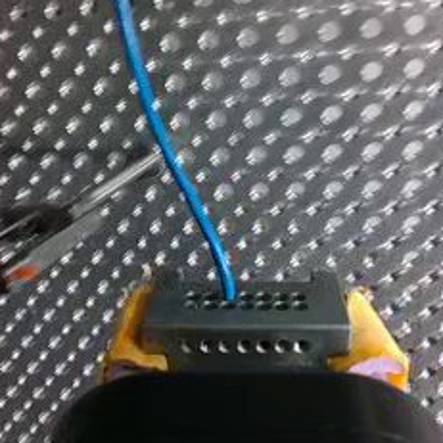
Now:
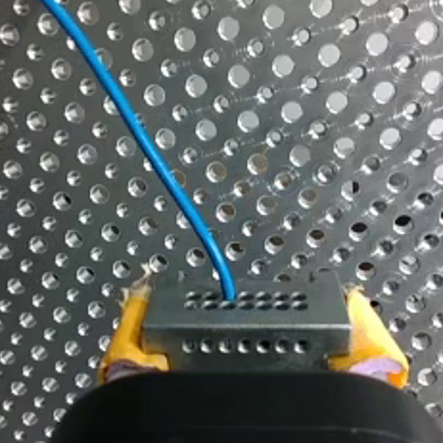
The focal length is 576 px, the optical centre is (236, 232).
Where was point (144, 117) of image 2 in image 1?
hidden
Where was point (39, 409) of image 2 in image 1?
out of view
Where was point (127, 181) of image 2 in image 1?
hidden
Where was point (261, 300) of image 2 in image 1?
on the gripper
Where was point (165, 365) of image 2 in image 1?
moved
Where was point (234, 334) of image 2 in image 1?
moved
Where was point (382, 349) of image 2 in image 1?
on the gripper
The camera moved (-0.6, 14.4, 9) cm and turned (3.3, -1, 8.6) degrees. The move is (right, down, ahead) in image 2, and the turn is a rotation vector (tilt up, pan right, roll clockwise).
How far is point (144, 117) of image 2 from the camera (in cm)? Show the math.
In image 1: hidden, so can't triangulate
Estimated depth: about 26.7 cm
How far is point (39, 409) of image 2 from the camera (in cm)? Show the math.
In image 1: out of view, so can't triangulate
Estimated depth: about 33.0 cm
